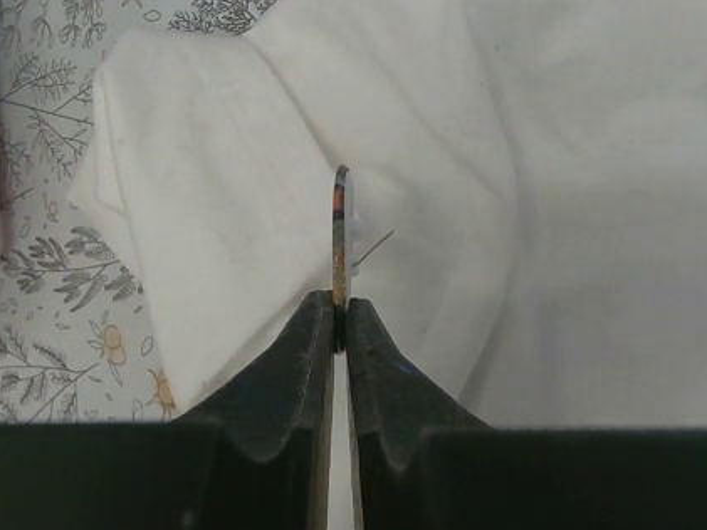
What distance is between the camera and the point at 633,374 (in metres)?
0.179

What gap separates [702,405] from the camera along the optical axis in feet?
0.560

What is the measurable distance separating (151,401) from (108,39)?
0.153 meters

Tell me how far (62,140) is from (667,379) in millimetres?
257

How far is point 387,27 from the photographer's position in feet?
0.629

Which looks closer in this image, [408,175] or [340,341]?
[340,341]

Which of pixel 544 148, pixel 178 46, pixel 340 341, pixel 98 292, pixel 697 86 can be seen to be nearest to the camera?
pixel 340 341

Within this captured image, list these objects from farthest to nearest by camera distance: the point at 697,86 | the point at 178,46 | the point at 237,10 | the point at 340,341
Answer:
the point at 237,10 → the point at 178,46 → the point at 697,86 → the point at 340,341

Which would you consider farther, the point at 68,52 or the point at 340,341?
the point at 68,52

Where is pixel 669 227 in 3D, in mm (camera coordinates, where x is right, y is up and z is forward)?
(82, 10, 172)

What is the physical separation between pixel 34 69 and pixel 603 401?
0.908ft

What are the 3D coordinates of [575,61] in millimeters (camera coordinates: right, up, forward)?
(62, 57, 180)

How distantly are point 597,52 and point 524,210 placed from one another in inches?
1.87

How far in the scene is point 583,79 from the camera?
0.589ft

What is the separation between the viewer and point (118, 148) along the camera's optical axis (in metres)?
0.204

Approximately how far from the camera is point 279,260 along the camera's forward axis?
7.64 inches

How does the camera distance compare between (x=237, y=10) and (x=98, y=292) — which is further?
(x=98, y=292)

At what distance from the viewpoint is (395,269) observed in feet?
0.640

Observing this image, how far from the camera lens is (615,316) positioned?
0.591 feet

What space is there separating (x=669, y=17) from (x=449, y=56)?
58 millimetres

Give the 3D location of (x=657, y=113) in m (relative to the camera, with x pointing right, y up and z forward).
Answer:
(0.080, 0.040, 0.171)

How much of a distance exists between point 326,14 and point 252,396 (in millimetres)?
144

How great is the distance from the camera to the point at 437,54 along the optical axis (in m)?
0.188
